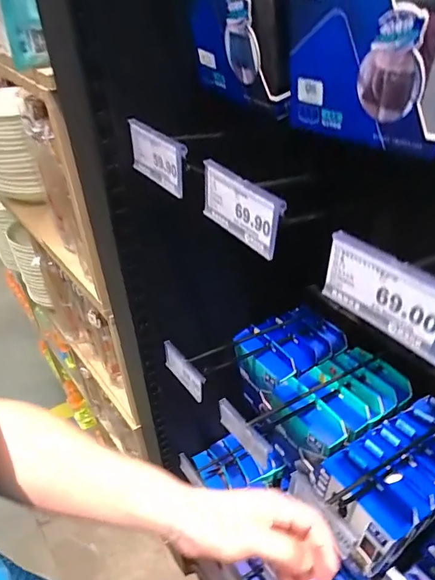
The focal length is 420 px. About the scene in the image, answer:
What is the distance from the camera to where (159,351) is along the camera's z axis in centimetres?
66.3

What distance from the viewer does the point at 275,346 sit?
705 mm

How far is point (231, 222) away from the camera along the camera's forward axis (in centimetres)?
39.6

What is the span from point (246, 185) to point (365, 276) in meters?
0.128

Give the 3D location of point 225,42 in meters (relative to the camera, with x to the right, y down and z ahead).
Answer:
(0.009, -0.213, 0.466)

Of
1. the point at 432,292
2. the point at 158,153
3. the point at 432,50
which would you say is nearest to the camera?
the point at 432,292

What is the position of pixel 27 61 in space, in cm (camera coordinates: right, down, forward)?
(-20.5, -22.9, 54.7)

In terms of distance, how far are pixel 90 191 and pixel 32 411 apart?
34.6 cm

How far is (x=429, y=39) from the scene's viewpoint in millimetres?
322

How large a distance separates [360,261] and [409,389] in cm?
43.2

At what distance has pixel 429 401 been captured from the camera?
0.608 m

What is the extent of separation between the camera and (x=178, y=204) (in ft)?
1.766

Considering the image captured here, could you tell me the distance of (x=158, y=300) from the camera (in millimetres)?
609

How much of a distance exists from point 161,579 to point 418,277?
4.208 feet

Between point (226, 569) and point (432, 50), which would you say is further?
point (226, 569)

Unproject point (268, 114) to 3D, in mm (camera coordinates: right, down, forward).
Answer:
(51, -155, 464)

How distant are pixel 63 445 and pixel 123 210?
28.1 cm

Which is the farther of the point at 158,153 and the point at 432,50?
the point at 158,153

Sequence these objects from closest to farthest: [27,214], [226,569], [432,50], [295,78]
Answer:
[432,50], [295,78], [226,569], [27,214]

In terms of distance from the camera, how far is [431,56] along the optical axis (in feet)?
1.071

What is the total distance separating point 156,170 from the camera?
47.9cm

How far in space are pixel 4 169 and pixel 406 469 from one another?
91.2 cm

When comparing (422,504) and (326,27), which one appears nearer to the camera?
(326,27)
